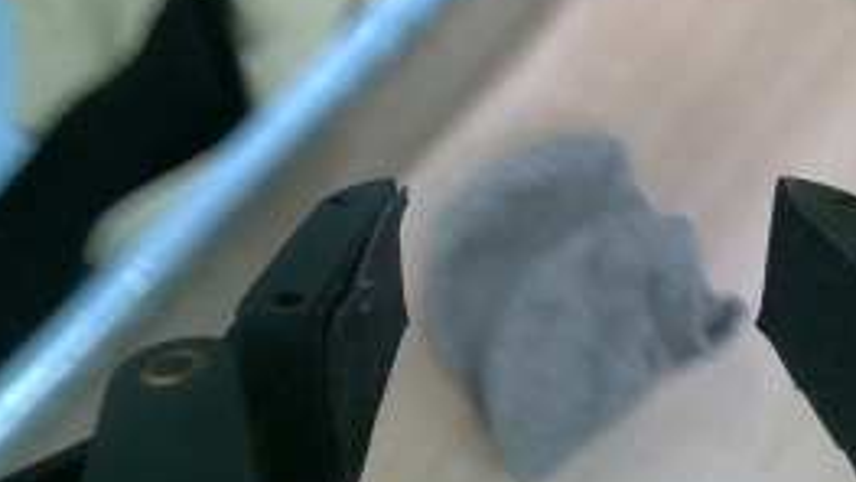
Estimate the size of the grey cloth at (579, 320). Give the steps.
Actual span ≈ 7.7 cm
Endpoints: (476, 177), (636, 398)
Span in pixels = √((636 − 476)² + (398 − 177)²) = 273 px
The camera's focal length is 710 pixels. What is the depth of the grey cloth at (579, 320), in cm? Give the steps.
Distance from the camera = focal length × actual span / span in pixels = 710 × 7.7 / 273 = 20.0 cm
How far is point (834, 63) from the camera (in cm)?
24.2
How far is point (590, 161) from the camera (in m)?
0.20
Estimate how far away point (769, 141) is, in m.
0.23
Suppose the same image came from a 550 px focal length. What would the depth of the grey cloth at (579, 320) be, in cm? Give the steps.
Distance from the camera = focal length × actual span / span in pixels = 550 × 7.7 / 273 = 15.5 cm
